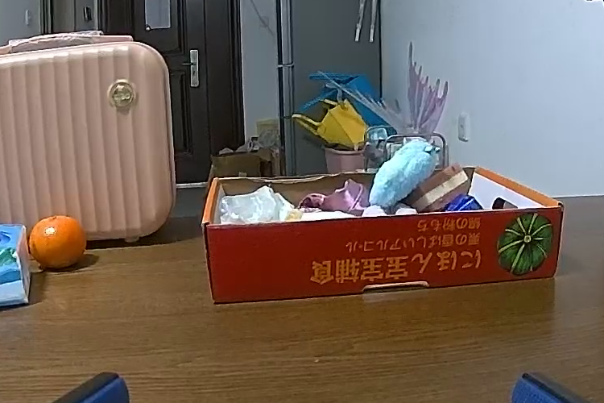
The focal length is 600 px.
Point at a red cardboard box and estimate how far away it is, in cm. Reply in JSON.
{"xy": [345, 255], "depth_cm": 51.1}
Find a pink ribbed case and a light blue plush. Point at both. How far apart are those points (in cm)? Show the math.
Pink ribbed case: at (36, 135), depth ≈ 63.0 cm
Light blue plush: at (412, 161), depth ≈ 59.0 cm
Gap across the image ≈ 41.8 cm
Depth gap = 63.0 - 59.0 = 4.0 cm
Total distance = sqrt(gap across the image^2 + depth gap^2) = sqrt(41.8^2 + 4.0^2) = 42.0 cm
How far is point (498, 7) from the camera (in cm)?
173.3
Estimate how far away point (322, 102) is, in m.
3.016
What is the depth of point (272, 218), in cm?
50.8
